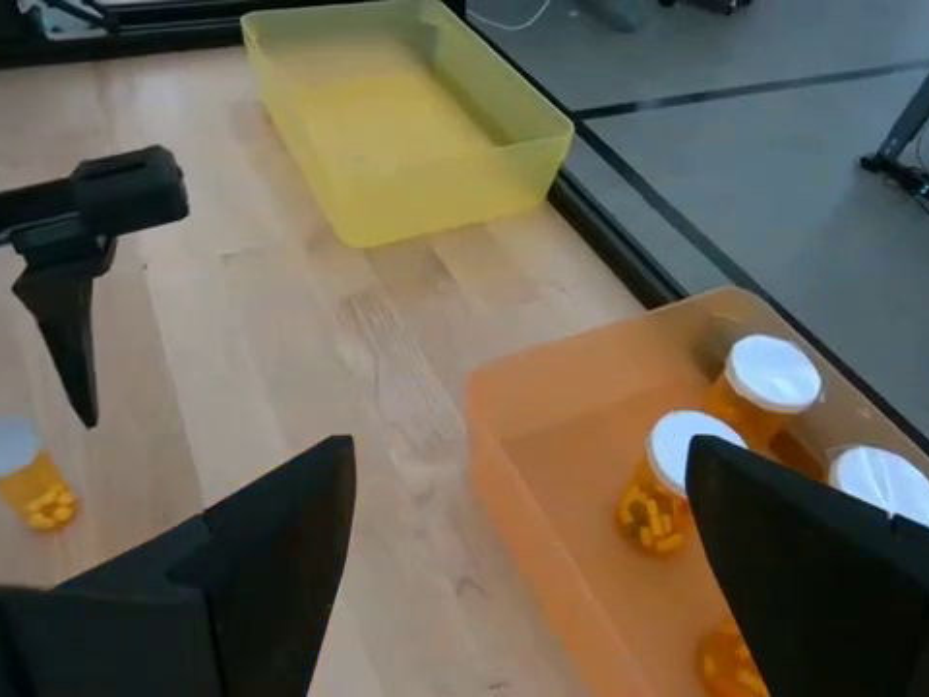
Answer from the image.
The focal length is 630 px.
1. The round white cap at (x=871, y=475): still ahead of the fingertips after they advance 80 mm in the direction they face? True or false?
True
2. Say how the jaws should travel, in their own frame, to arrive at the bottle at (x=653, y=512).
Right 9 cm / down 13 cm / forward 17 cm
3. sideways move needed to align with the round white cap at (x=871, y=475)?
Right 17 cm
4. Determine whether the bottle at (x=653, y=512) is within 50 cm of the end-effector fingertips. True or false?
True
